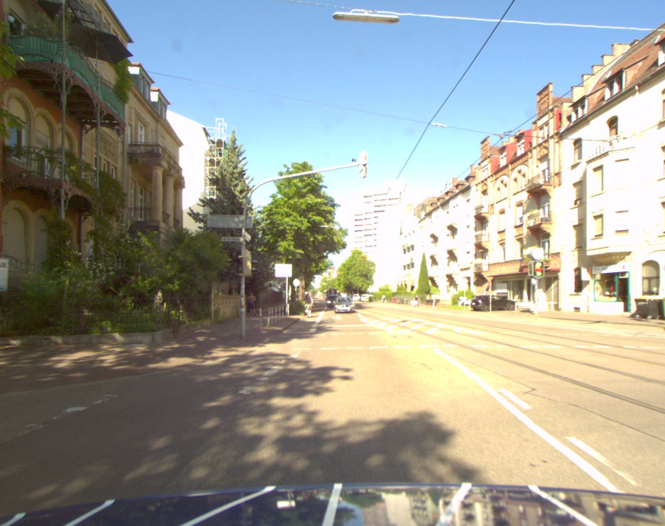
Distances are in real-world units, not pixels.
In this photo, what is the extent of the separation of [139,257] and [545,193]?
3364cm

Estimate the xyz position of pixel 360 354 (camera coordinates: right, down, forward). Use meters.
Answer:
(0.78, 2.52, 10.15)

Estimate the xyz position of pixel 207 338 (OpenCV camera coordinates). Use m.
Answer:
(-4.47, 2.73, 13.57)

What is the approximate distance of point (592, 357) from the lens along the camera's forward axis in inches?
378

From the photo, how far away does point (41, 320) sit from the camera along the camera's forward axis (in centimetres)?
1015

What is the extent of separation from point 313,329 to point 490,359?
10483mm

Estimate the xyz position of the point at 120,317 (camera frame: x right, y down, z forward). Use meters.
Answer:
(-6.22, 1.62, 11.22)

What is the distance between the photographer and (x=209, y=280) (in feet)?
54.8

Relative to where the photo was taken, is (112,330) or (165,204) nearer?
(112,330)

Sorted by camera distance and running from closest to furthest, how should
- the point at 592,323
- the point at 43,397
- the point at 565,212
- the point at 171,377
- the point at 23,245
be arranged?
the point at 43,397
the point at 171,377
the point at 23,245
the point at 592,323
the point at 565,212

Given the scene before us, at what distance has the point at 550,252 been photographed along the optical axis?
33.6m

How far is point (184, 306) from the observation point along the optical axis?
50.7 ft

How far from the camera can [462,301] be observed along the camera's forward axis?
4707 cm

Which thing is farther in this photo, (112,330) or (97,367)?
(112,330)

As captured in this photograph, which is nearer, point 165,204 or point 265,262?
point 165,204

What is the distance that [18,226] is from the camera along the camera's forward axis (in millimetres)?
14309

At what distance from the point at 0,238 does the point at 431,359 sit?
1463 cm

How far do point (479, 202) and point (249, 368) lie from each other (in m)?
45.4

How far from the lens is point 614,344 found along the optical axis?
1266cm

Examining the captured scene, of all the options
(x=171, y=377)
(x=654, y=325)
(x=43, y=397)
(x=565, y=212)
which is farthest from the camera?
(x=565, y=212)

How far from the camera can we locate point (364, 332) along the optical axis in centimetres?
1585

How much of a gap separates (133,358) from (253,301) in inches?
660

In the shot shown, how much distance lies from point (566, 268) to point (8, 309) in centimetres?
3530
